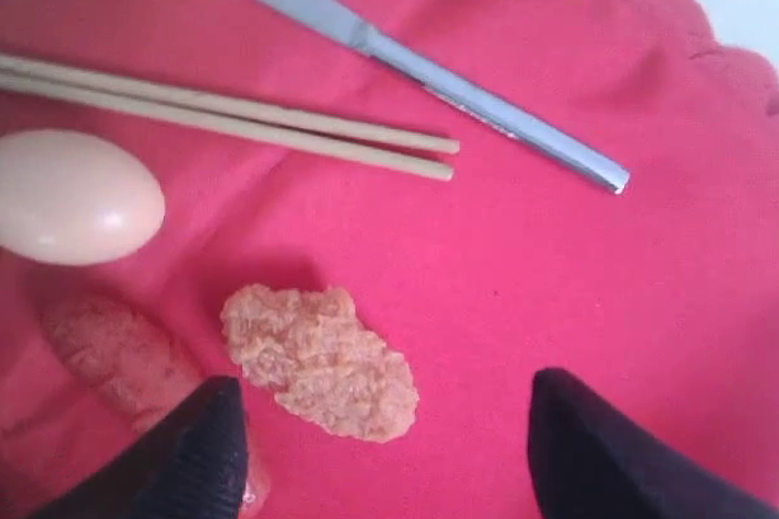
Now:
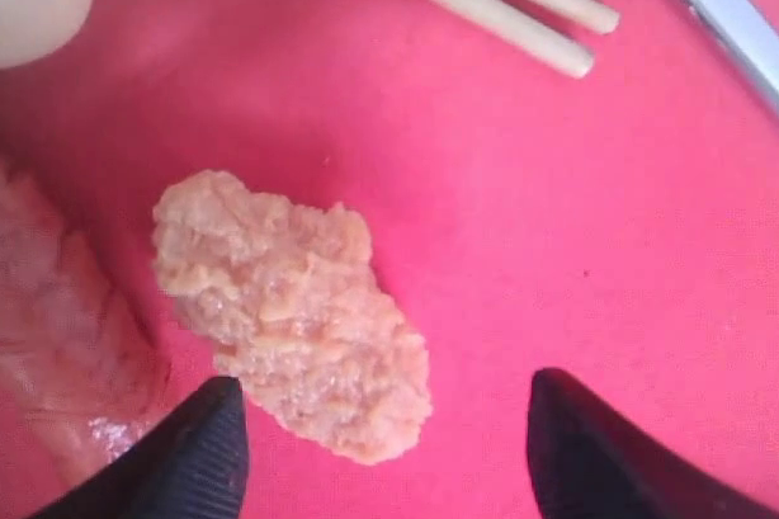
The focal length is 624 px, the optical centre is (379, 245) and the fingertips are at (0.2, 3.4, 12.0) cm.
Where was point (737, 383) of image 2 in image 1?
[617, 339]
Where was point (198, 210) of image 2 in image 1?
[247, 307]
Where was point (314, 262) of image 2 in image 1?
[322, 319]
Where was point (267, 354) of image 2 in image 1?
[307, 380]
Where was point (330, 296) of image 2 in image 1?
[337, 336]
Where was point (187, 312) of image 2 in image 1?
[254, 370]
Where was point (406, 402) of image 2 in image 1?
[401, 393]
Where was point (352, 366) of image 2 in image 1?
[360, 376]
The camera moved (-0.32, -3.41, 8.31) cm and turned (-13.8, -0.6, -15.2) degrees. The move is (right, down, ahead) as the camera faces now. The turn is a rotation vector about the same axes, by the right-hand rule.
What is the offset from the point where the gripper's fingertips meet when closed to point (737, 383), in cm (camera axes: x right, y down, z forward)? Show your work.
Same point in image 1: (617, 339)
Lens distortion: small
With the camera's turn undone = (617, 339) rotated by (13.8, 0.6, 15.2) degrees = (607, 249)
Parallax in y = 249 - 383 = -134 px
Pixels from centre = 249 - 245 = 4 px
Depth = (focal length × move down - pixels from centre × move ahead) / parallax = (624 × (-3.41) - 4 × 8.31) / (-134) = (-2127.84 - 33.24) / (-134) = -2161.08 / (-134) = 16.1 cm
Right of the camera = (x - centre x) × depth / focal length = (737 - 379) × 16.1 / 624 = 9.2 cm
Down from the camera = (y - centre y) × depth / focal length = (383 - 245) × 16.1 / 624 = 3.6 cm
From the fingertips = (right, down, depth) - fingertips = (9.2, 3.6, 16.1) - (0.2, 3.4, 12.0) = (9.0, 0.2, 4.1) cm
Between the fingers? no
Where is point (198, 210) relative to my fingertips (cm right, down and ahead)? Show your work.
Same point in image 1: (247, 307)
Lens distortion: small
With the camera's turn undone = (247, 307) rotated by (13.8, 0.6, 15.2) degrees = (261, 121)
Parallax in y = 121 - 210 = -89 px
Pixels from centre = 121 - 245 = -124 px
Depth = (focal length × move down - pixels from centre × move ahead) / parallax = (624 × (-3.41) - (-124) × 8.31) / (-89) = (-2127.84 - (-1030.44)) / (-89) = -1097.4 / (-89) = 12.3 cm
Right of the camera = (x - centre x) × depth / focal length = (198 - 379) × 12.3 / 624 = -3.6 cm
Down from the camera = (y - centre y) × depth / focal length = (210 - 245) × 12.3 / 624 = -0.7 cm
From the fingertips = (right, down, depth) - fingertips = (-3.6, -0.7, 12.3) - (0.2, 3.4, 12.0) = (-3.8, -4.1, 0.3) cm
Between the fingers? no
